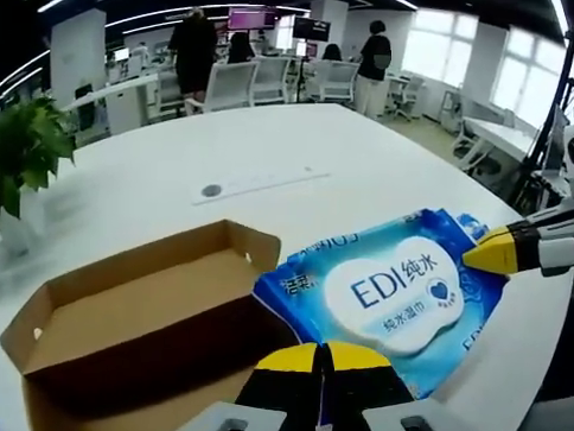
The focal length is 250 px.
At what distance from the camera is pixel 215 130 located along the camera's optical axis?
73.5 cm

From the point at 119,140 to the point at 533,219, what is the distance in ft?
3.381

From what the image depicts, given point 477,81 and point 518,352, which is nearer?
point 518,352

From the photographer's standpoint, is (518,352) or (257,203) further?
(257,203)

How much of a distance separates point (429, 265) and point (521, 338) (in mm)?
282

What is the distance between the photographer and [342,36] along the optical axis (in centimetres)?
534.7

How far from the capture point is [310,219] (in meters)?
0.409

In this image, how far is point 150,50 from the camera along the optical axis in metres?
4.052

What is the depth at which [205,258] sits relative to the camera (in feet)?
1.023

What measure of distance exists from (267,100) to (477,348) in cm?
263.1

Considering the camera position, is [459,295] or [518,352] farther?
[518,352]

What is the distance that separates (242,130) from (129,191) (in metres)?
0.397

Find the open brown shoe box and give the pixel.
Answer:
(126, 317)

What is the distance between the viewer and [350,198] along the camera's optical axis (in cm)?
46.1

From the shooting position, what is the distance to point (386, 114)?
398.9 centimetres

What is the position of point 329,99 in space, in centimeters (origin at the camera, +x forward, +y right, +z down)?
(296.9, 50.0, -151.3)

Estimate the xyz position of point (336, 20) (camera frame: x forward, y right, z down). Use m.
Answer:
(4.968, 1.030, -5.083)

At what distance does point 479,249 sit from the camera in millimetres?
144
